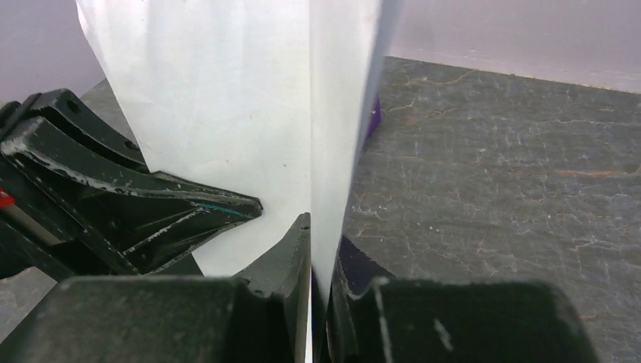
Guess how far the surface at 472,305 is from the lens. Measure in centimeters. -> Approximately 3.2cm.
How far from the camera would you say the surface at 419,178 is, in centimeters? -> Approximately 39.8cm.
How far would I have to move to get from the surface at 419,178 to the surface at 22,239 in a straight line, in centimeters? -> Approximately 36.0cm.
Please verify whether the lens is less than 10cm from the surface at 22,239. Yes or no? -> No.
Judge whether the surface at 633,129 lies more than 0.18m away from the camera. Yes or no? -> Yes.
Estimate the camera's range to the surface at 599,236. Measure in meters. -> Approximately 0.320m.
